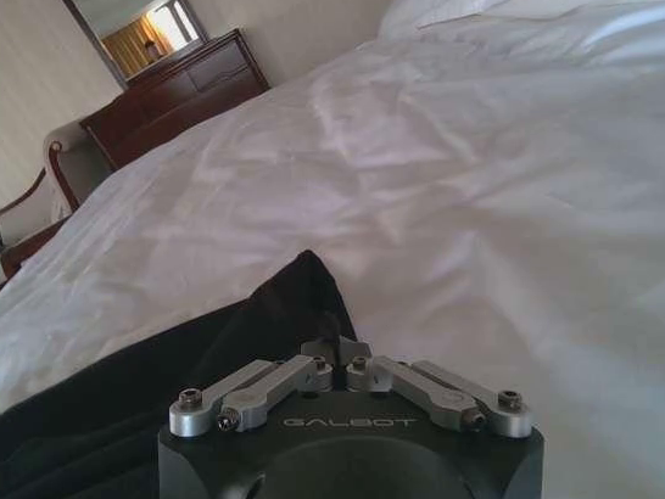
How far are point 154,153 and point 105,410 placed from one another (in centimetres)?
127.0

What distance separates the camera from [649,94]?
1.165 ft

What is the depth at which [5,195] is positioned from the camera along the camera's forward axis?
3.452 meters

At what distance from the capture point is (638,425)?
176 millimetres

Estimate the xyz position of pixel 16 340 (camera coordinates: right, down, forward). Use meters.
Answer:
(-0.378, 0.109, 0.551)

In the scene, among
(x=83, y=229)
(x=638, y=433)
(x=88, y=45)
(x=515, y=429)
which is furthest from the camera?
(x=88, y=45)

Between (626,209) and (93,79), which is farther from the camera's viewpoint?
(93,79)

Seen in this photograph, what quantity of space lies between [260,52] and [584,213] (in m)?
3.371

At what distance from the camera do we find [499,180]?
0.354 m

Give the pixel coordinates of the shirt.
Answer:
(109,420)

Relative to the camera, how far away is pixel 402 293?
308mm

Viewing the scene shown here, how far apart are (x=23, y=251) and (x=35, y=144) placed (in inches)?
82.70

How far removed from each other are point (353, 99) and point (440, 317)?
0.552 meters

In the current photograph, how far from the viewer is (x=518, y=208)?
1.022 feet

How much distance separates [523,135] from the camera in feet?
1.356

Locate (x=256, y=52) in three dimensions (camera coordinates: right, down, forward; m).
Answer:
(-0.533, -1.379, 3.287)

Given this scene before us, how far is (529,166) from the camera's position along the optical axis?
347mm

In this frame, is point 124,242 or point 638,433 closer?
point 638,433
